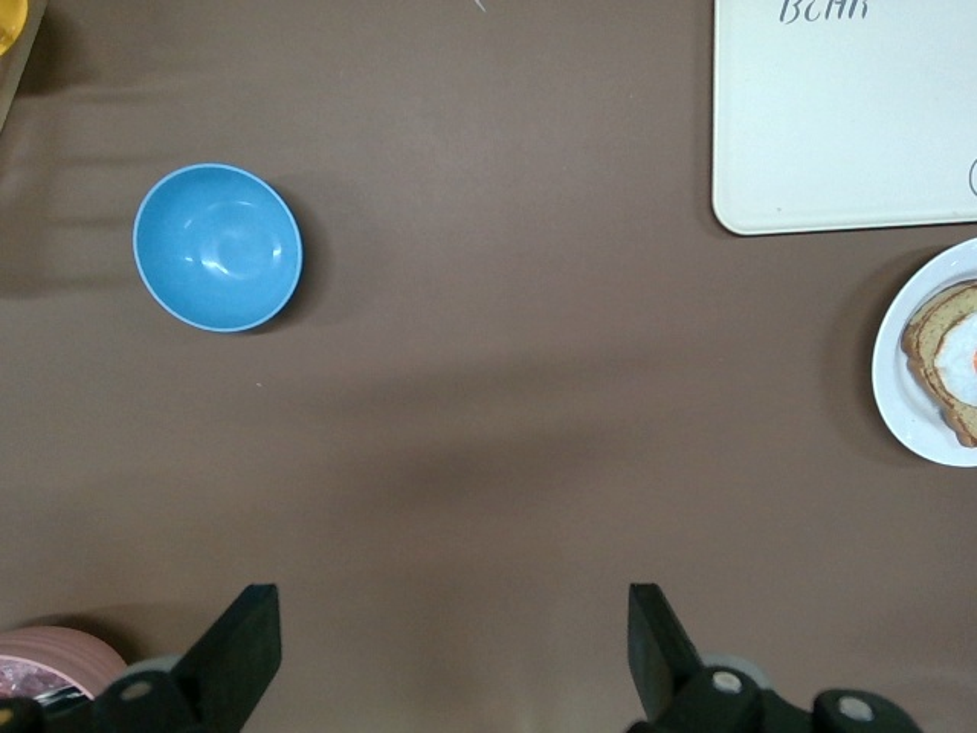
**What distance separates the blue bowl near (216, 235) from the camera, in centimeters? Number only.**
51.7

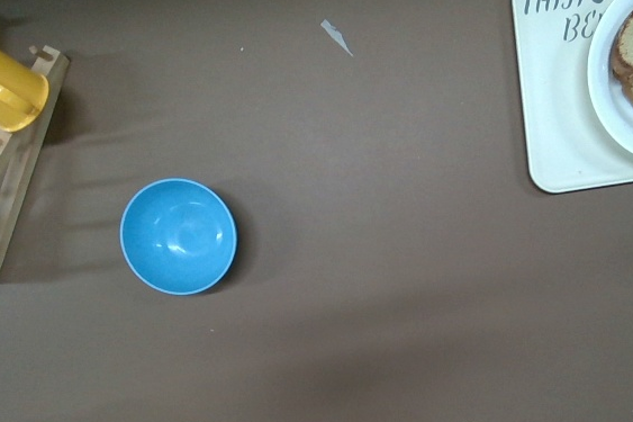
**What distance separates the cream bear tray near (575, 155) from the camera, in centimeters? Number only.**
54.1

